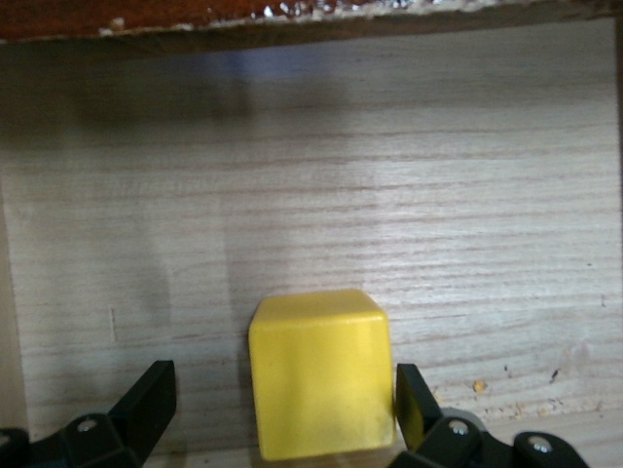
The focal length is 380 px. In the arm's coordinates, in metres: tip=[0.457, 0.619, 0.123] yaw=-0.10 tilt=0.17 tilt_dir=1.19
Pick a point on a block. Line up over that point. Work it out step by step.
Block: pixel (321, 348)
Spot straight below the gripper: (289, 372)
Error right in the picture ≈ 0.012 m
Error up in the picture ≈ 0.019 m
Picture right, in the arm's axes = (cos(yaw), sin(yaw)) = (cos(-0.10), sin(-0.10)) = (0.995, -0.100)
Picture up, in the arm's axes = (-sin(yaw), cos(yaw)) = (0.100, 0.995)
Move = error right × picture right + error up × picture up = 0.012 × (0.995, -0.100) + 0.019 × (0.100, 0.995) = (0.014, 0.018) m
New position = tip + move = (0.457, 0.619) + (0.014, 0.018) = (0.471, 0.637) m
Length of the move = √(0.014² + 0.018²) = 0.023 m
Lined up before the move (within 0.02 m)? 0.023 ≥ 0.02, so no
